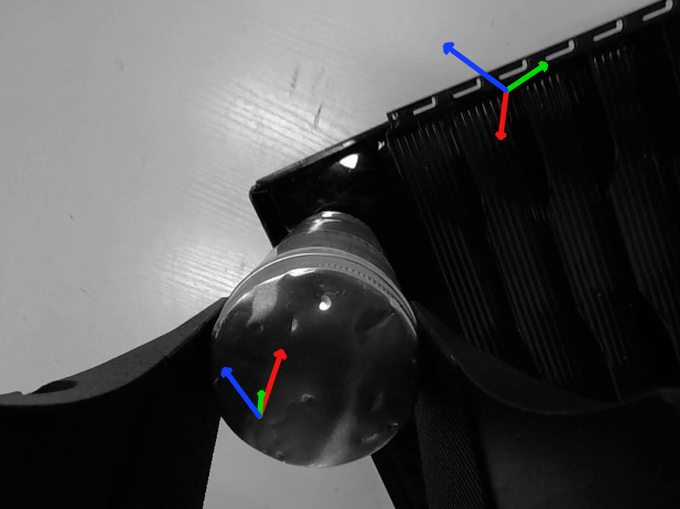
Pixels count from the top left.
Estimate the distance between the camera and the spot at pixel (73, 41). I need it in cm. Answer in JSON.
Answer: {"result_cm": 29.5}
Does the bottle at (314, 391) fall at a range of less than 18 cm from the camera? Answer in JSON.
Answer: {"result": true}
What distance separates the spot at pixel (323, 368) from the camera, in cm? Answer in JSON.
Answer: {"result_cm": 10.9}
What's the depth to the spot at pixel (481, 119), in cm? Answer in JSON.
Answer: {"result_cm": 28.1}
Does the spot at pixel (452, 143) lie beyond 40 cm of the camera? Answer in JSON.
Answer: {"result": false}
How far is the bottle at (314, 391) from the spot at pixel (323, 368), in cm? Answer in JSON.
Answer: {"result_cm": 0.7}
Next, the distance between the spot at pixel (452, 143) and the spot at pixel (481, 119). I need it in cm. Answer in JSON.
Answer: {"result_cm": 2.3}
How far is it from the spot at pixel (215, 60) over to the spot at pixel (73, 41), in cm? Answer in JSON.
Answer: {"result_cm": 10.1}
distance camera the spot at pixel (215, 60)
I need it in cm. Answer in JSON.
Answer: {"result_cm": 29.3}
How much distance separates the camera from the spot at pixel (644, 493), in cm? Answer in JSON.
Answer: {"result_cm": 3.8}
